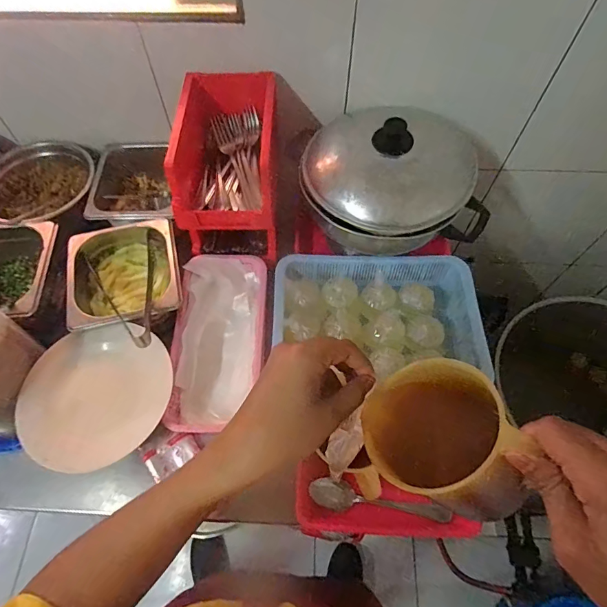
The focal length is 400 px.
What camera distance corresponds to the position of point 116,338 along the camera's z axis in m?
0.550

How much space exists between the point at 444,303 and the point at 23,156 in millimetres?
785

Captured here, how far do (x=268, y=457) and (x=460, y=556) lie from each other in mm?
1097

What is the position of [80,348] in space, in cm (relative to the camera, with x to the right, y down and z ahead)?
(-31.1, 6.3, 55.2)

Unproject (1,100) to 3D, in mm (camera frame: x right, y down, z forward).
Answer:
(-538, -362, 709)

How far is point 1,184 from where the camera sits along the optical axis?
69.5 centimetres

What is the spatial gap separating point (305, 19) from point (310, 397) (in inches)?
30.02

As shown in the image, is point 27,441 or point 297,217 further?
point 297,217

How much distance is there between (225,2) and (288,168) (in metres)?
0.240

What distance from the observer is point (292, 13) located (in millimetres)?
743

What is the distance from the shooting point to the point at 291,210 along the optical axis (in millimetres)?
694

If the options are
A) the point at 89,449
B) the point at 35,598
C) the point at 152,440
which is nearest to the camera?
the point at 35,598

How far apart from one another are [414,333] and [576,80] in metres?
0.643

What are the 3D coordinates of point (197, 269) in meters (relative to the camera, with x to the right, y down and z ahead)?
(-0.166, -0.053, 0.625)

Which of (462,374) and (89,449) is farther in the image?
(89,449)

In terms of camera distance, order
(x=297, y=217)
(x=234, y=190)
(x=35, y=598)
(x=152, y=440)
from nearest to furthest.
1. (x=35, y=598)
2. (x=152, y=440)
3. (x=234, y=190)
4. (x=297, y=217)

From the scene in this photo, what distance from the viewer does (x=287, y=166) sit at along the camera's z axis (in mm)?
672

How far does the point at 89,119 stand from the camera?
824 millimetres

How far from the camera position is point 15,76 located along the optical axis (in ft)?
2.305

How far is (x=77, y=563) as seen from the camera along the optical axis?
297 millimetres

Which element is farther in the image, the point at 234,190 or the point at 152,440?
the point at 234,190

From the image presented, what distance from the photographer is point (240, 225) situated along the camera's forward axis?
0.568m

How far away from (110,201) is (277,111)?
0.322 metres
